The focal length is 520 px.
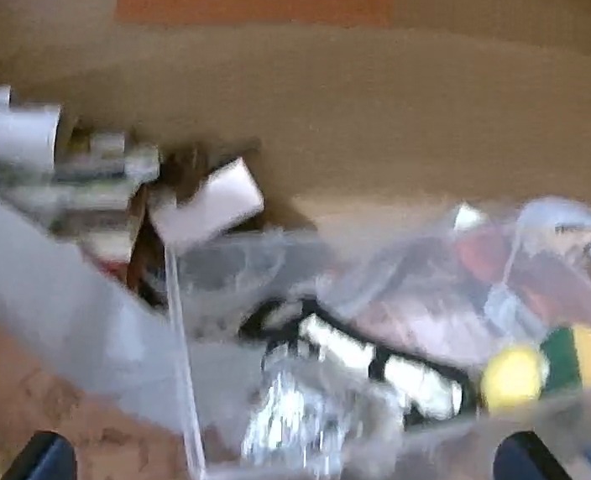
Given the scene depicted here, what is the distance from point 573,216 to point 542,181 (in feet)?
0.208

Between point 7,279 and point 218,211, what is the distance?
146mm

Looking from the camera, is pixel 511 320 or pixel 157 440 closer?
pixel 157 440

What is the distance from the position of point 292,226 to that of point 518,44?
0.260 metres

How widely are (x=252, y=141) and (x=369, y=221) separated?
0.131 meters

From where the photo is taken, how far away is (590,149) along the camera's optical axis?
468 millimetres

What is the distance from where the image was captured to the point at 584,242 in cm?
51.4

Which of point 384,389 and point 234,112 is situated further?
point 234,112

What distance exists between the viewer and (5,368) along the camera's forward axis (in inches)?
8.68

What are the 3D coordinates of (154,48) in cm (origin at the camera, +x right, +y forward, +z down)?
(-10.1, 34.9, -14.2)

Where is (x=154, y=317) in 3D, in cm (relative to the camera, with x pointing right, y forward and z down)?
(-8.9, 31.5, 4.8)

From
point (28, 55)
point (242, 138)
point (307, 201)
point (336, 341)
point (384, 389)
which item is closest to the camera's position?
point (384, 389)

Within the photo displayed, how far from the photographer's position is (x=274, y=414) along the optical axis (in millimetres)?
196

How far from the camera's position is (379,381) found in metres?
0.276

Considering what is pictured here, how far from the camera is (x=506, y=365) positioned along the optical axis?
10.54 inches

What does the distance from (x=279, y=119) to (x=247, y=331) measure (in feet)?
0.580

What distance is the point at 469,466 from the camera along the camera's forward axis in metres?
0.218

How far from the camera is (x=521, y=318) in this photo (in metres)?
0.360

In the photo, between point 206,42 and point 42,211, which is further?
point 206,42

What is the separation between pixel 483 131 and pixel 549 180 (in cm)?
10.2

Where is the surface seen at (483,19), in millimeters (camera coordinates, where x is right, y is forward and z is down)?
(157, 385, -188)

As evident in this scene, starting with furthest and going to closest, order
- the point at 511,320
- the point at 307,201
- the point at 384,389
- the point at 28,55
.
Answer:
the point at 307,201 > the point at 511,320 > the point at 28,55 > the point at 384,389

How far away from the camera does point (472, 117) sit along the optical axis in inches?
16.87
